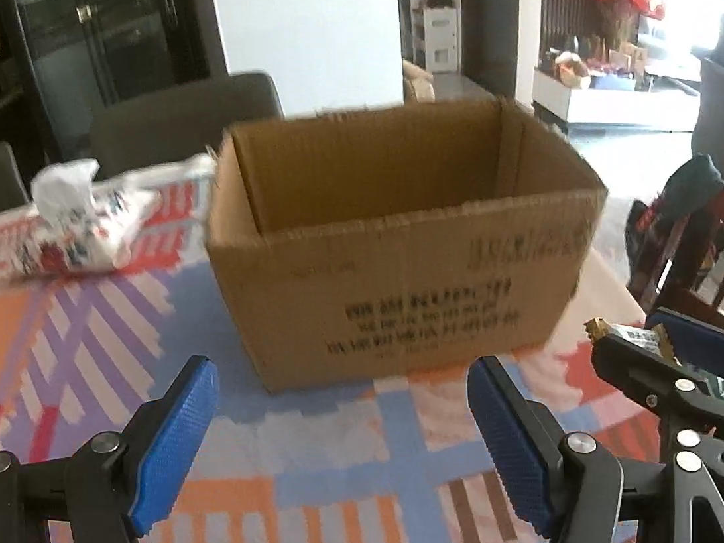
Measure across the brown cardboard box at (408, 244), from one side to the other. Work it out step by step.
True size: about 19.7 cm
Edge pixels: (394, 109), (422, 368)
Size in the image = sqrt((422 - 394)^2 + (368 - 109)^2) = 261 px
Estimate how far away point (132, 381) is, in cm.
30.4
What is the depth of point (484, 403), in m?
0.10
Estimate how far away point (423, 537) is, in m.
0.20
